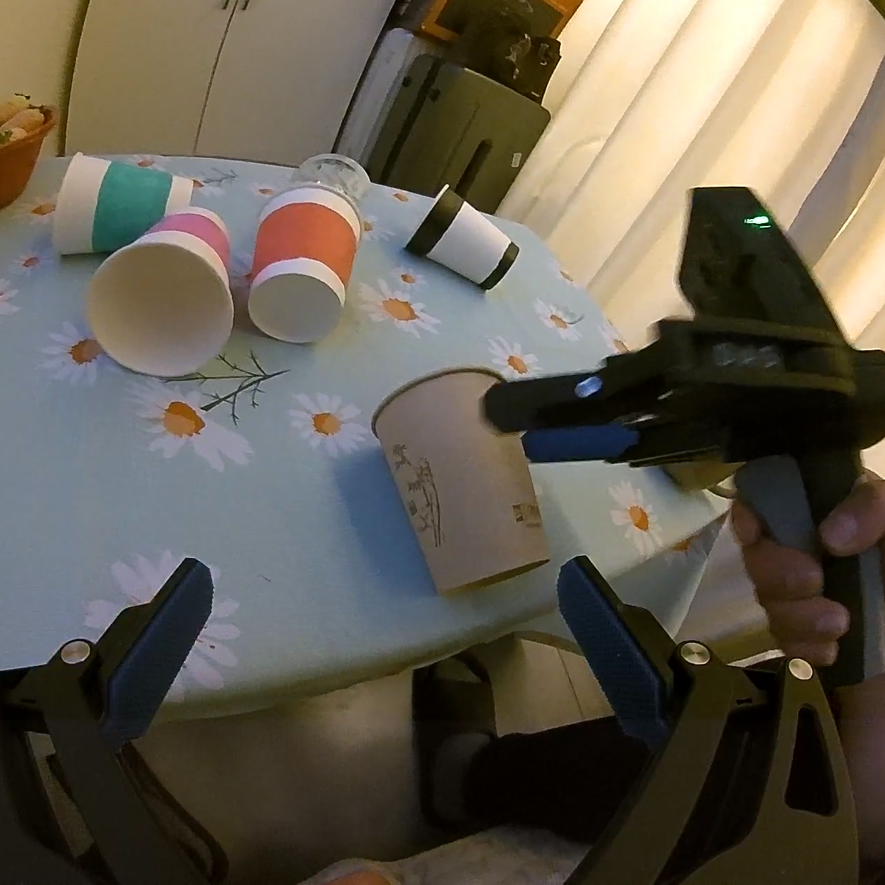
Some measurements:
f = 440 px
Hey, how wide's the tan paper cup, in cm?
Looks like 5.5 centimetres.
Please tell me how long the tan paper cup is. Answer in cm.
8.8 centimetres, roughly.
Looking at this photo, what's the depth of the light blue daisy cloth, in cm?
I'd estimate 14.7 centimetres.
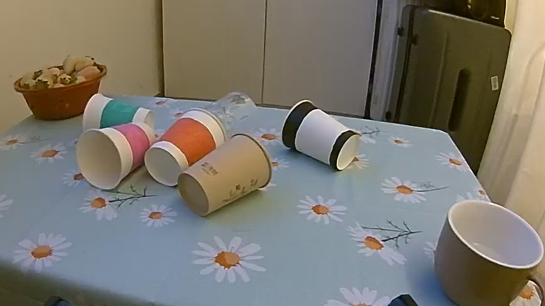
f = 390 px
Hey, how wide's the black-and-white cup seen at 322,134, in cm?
Looks like 6.4 centimetres.
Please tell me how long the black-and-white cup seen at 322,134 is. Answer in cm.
10.7 centimetres, roughly.
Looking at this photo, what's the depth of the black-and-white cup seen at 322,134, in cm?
I'd estimate 49.1 centimetres.
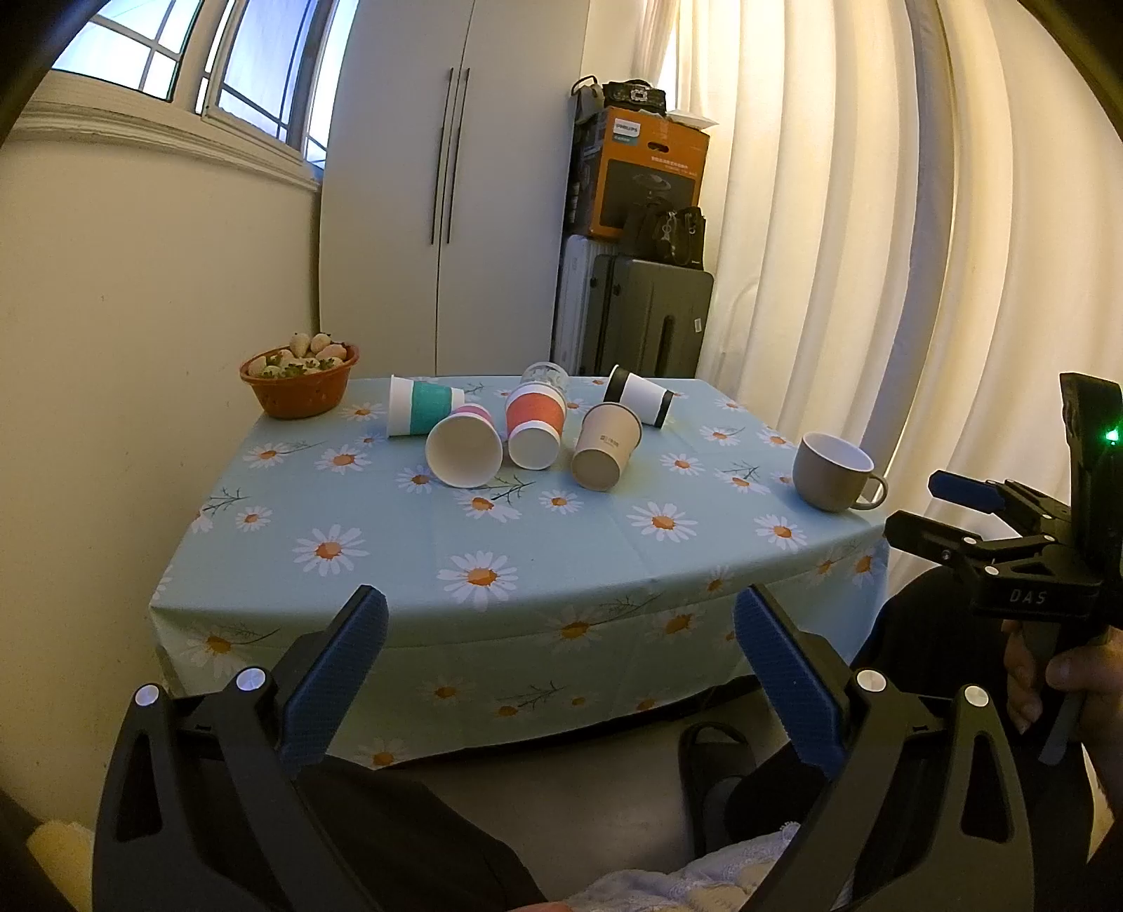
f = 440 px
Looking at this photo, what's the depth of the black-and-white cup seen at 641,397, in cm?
I'd estimate 58.2 centimetres.
